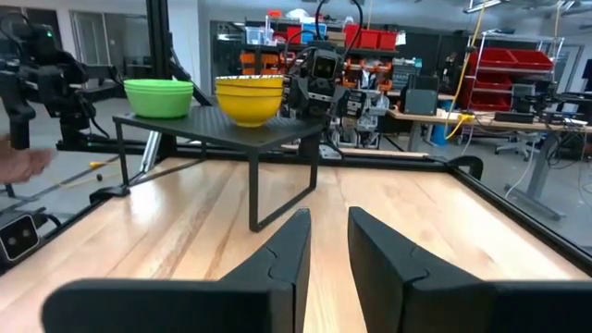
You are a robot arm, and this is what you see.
Euclidean the point at column 562, row 43–the point at column 541, row 178 (cm) ... 327
the point at column 35, row 283 depth (from camera) (cm) ... 32
the point at column 541, row 178 depth from viewpoint (cm) ... 259
distance from camera to the point at column 333, row 40 (cm) ... 214
3D dist the point at column 419, row 15 to the point at column 333, row 40 (cm) ... 331
the point at column 562, row 43 depth from viewpoint (cm) ... 442
the point at column 120, row 176 camera distance (cm) ... 64
